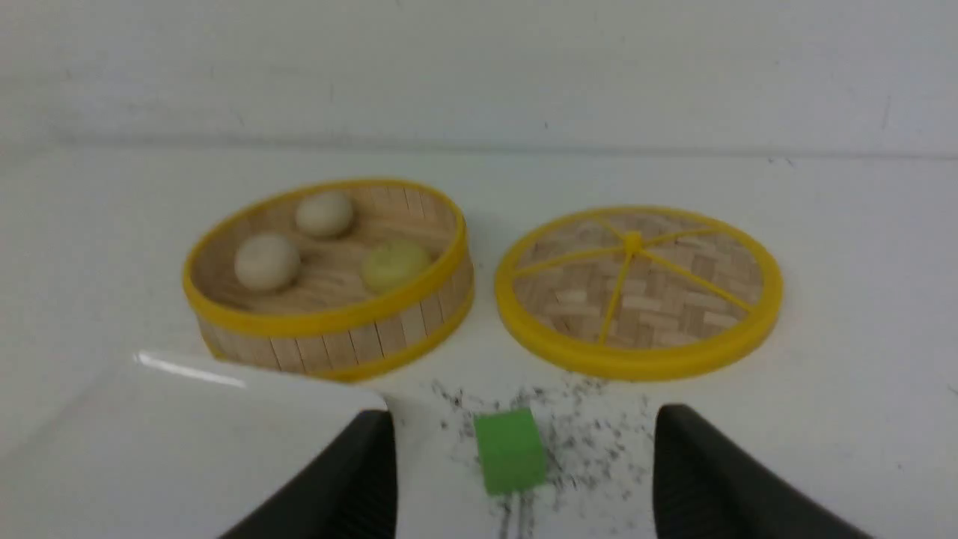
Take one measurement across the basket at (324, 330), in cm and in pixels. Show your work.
Physical span ~ 20.2 cm
Opposite edges: (196, 315), (468, 251)
Apparent span = sqrt((468 - 196)**2 + (315 - 251)**2) = 279 px
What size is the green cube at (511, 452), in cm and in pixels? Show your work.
Physical span ~ 4.5 cm
Opposite edges: (504, 412), (518, 490)
Apparent span = sqrt((518 - 504)**2 + (490 - 412)**2) = 79 px
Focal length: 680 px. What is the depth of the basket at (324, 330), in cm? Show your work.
Depth = focal length * physical span / apparent span = 680 * 20.2 / 279 = 49.2 cm
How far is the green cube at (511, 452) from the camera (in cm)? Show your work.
Depth = focal length * physical span / apparent span = 680 * 4.5 / 79 = 38.7 cm
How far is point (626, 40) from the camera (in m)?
0.707
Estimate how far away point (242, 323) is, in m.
0.462
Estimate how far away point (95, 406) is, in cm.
47.8
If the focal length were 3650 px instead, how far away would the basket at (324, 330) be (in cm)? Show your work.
Depth = focal length * physical span / apparent span = 3650 * 20.2 / 279 = 264.3 cm
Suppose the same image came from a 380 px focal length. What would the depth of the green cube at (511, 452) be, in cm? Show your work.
Depth = focal length * physical span / apparent span = 380 * 4.5 / 79 = 21.6 cm
